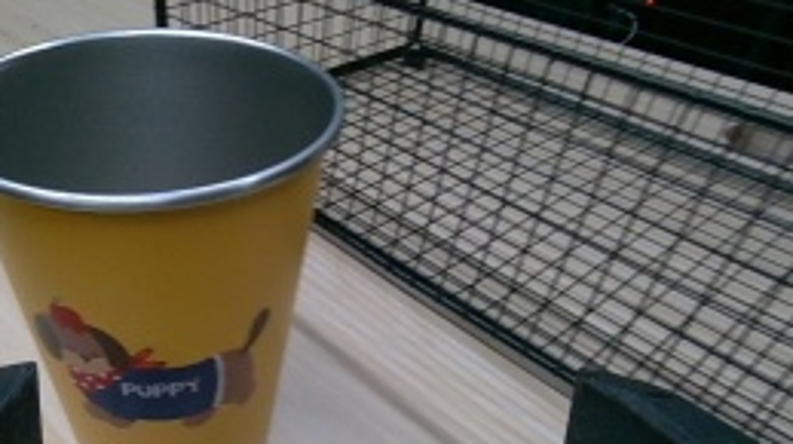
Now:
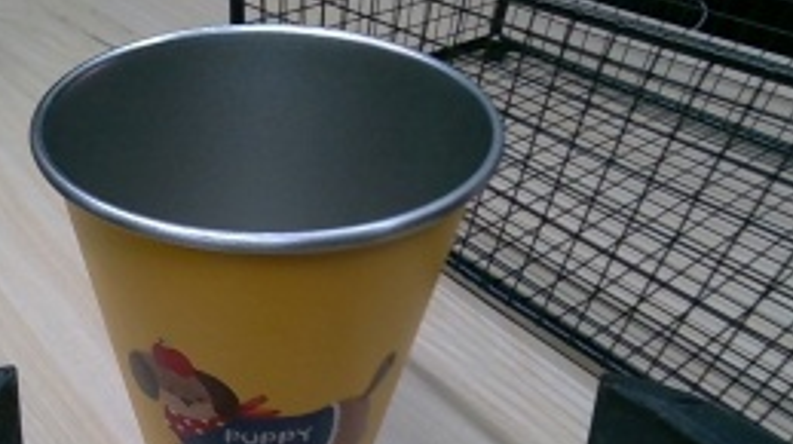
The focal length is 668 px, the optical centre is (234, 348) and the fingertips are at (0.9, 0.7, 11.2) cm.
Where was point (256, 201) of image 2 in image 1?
[135, 171]
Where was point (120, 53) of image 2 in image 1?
[21, 55]
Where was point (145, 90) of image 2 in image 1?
[40, 85]
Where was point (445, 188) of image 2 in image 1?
[298, 149]
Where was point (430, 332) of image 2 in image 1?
[339, 311]
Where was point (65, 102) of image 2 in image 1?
out of view
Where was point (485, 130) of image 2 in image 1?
[329, 104]
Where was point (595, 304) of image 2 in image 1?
[487, 281]
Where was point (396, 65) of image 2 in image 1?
[264, 59]
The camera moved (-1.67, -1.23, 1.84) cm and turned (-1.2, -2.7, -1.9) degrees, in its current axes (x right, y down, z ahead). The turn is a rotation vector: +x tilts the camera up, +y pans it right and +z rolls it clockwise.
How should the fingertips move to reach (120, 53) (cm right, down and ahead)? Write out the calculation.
Same point in image 1: (21, 55)
Lens distortion: small
Without the rotation = (21, 55) rotated by (1.2, 2.7, 1.9) degrees = (63, 36)
Parallax in x = 63 - 120 = -57 px
Pixels from centre = 63 - 234 = -171 px
Depth = (focal length * move right - pixels from centre * move ahead) / parallax = (668 * (-1.67) - (-171) * 1.84) / (-57) = (-1115.56 - (-314.64)) / (-57) = -800.92 / (-57) = 14.1 cm
Right of the camera = (x - centre x) * depth / focal length = (120 - 234) * 14.1 / 668 = -2.4 cm
Down from the camera = (y - centre y) * depth / focal length = (53 - 348) * 14.1 / 668 = -6.2 cm
From the fingertips = (right, down, depth) - fingertips = (-2.4, -6.2, 14.1) - (0.9, 0.7, 11.2) = (-3.3, -6.9, 2.9) cm
Would the fingertips close on that exact spot? no
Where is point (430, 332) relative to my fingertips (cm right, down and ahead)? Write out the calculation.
Same point in image 1: (339, 311)
Lens distortion: small
Without the rotation = (339, 311) rotated by (1.2, 2.7, 1.9) degrees = (373, 301)
Parallax in x = 373 - 430 = -57 px
Pixels from centre = 373 - 234 = 139 px
Depth = (focal length * move right - pixels from centre * move ahead) / parallax = (668 * (-1.67) - 139 * 1.84) / (-57) = (-1115.56 - 255.76) / (-57) = -1371.32 / (-57) = 24.1 cm
Right of the camera = (x - centre x) * depth / focal length = (430 - 234) * 24.1 / 668 = 7.1 cm
Down from the camera = (y - centre y) * depth / focal length = (332 - 348) * 24.1 / 668 = -0.6 cm
From the fingertips = (right, down, depth) - fingertips = (7.1, -0.6, 24.1) - (0.9, 0.7, 11.2) = (6.2, -1.3, 12.9) cm
Would the fingertips close on that exact spot? no
